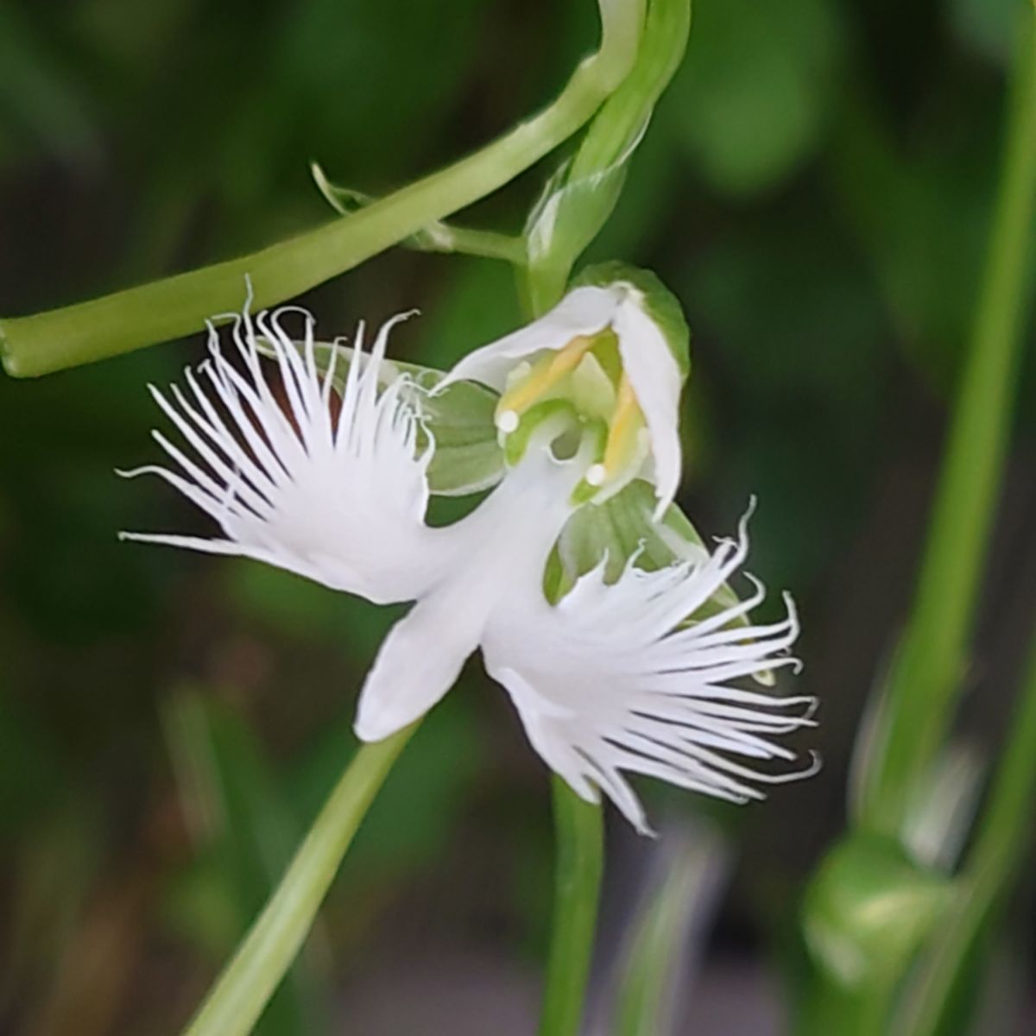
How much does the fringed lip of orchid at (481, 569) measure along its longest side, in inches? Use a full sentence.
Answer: Tip to tip, the fringed lip of orchid at (481, 569) measures about 1.1 in.
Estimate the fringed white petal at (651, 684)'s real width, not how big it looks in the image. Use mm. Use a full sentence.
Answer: For the fringed white petal at (651, 684), the width is 13 mm.
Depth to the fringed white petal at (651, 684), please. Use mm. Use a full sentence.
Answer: The distance from the camera to the fringed white petal at (651, 684) is 94 mm.
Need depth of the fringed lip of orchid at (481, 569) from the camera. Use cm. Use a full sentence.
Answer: The estimated depth of the fringed lip of orchid at (481, 569) from the camera is 9.3 cm.
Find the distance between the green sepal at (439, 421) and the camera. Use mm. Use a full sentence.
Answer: Looking through the camera, the green sepal at (439, 421) is about 98 mm away.
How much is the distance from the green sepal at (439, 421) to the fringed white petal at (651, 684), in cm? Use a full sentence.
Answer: The green sepal at (439, 421) and the fringed white petal at (651, 684) are 1.4 cm apart.
